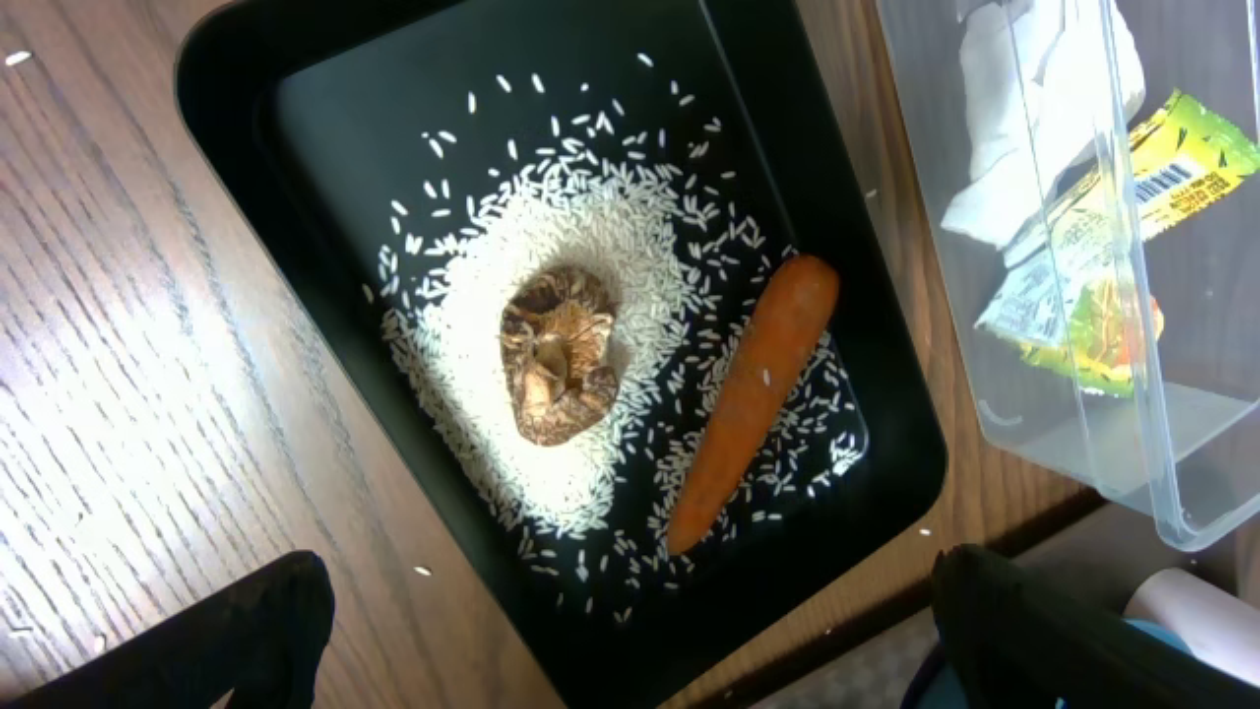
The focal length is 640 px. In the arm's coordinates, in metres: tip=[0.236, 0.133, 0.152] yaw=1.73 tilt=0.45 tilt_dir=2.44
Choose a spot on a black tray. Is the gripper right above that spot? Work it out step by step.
Black tray: at (733, 42)
Where the gripper would land: (487, 376)
Gap right in the image ≈ 0.094 m
Gap up in the image ≈ 0.127 m
Image right, in the arm's axes = (cos(yaw), sin(yaw)) = (cos(1.73), sin(1.73)) = (-0.159, 0.987)
Image up, in the arm's axes = (-sin(yaw), cos(yaw)) = (-0.987, -0.159)
Move = gap right · image right + gap up · image up = 0.094 · (-0.159, 0.987) + 0.127 · (-0.987, -0.159) = (-0.140, 0.073) m
New position = tip + move = (0.236, 0.133) + (-0.140, 0.073) = (0.096, 0.206) m
Distance to move = √((-0.140)² + 0.073²) = 0.158 m
Lined up (within 0.02 m)? 0.158 ≥ 0.02, so no
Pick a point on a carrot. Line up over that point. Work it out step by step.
Carrot: at (784, 327)
Where the gripper would land: (487, 376)
Gap right in the image ≈ 0.111 m
Gap up in the image ≈ 0.019 m
Image right, in the arm's axes = (cos(yaw), sin(yaw)) = (cos(1.73), sin(1.73)) = (-0.159, 0.987)
Image up, in the arm's axes = (-sin(yaw), cos(yaw)) = (-0.987, -0.159)
Move = gap right · image right + gap up · image up = 0.111 · (-0.159, 0.987) + 0.019 · (-0.987, -0.159) = (-0.036, 0.107) m
New position = tip + move = (0.236, 0.133) + (-0.036, 0.107) = (0.200, 0.240) m
Distance to move = √((-0.036)² + 0.107²) = 0.113 m
Already lined up (within 0.02 m)? 0.113 ≥ 0.02, so no
